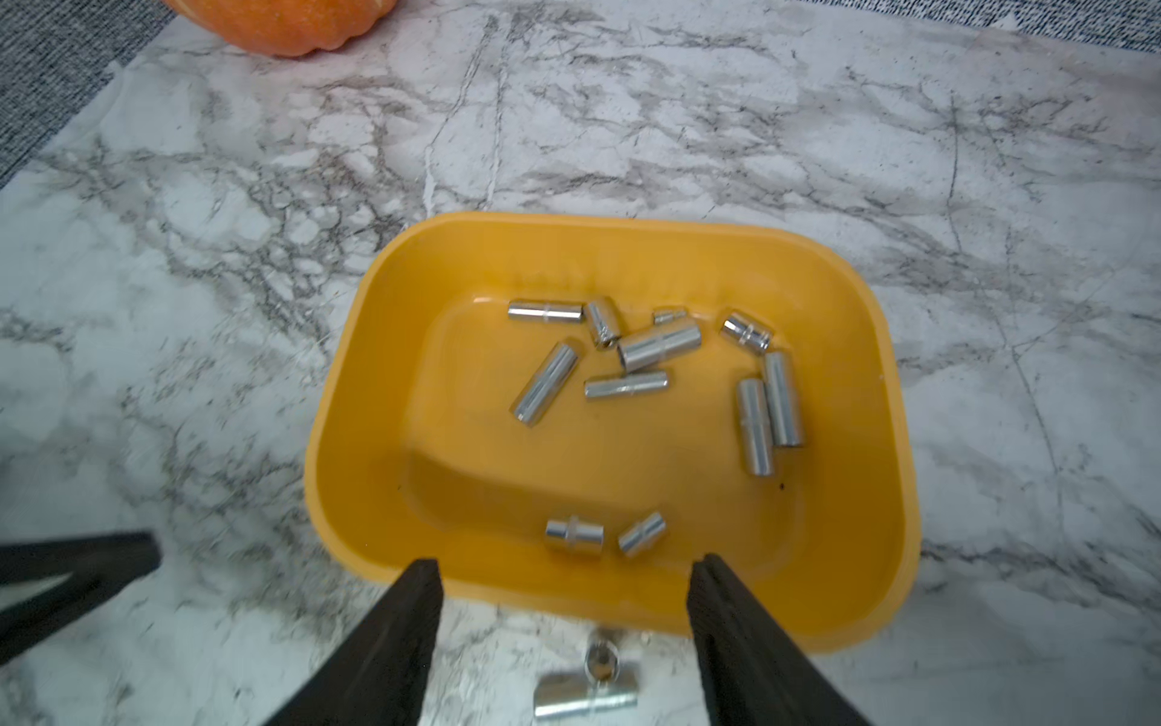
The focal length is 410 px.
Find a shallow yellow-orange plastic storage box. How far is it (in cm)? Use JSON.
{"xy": [433, 477], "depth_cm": 23.0}
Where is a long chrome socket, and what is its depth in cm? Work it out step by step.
Pixel: (554, 371)
Opposite edges: (520, 420), (572, 345)
Apparent span = sqrt((572 - 520)^2 + (420 - 345)^2) = 91 px
True span: about 5.0 cm
Depth = focal length * true span / apparent span = 410 * 5.0 / 91 = 22.5 cm
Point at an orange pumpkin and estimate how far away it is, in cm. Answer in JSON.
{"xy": [263, 26], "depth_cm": 32.0}
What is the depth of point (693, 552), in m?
0.21
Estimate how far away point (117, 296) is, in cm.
29.8
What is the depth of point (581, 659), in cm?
19.6
